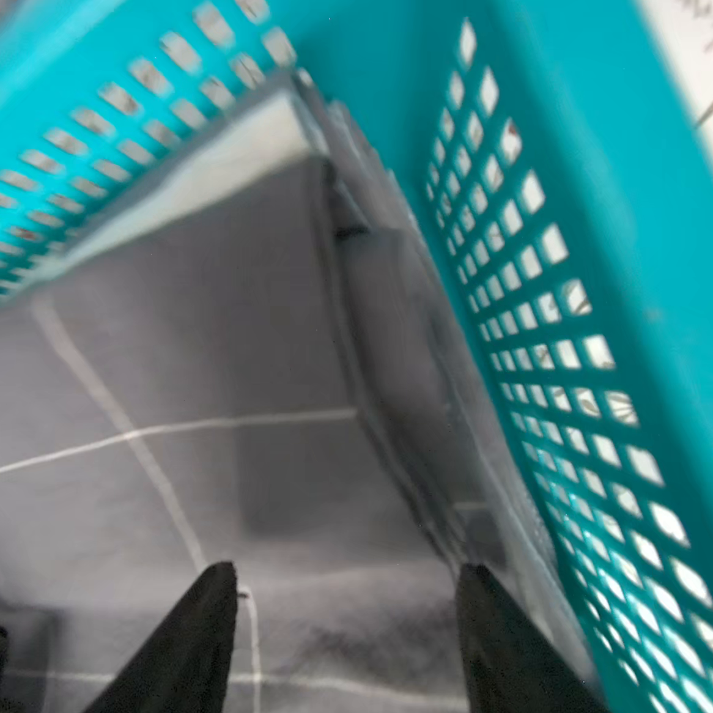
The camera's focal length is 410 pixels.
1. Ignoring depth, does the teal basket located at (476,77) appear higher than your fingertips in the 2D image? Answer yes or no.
Yes
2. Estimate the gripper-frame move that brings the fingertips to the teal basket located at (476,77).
Right: 0.023 m, then up: 0.097 m, then forward: 0.034 m
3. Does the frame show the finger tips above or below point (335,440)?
Below
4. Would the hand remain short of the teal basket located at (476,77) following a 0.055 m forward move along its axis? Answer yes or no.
No
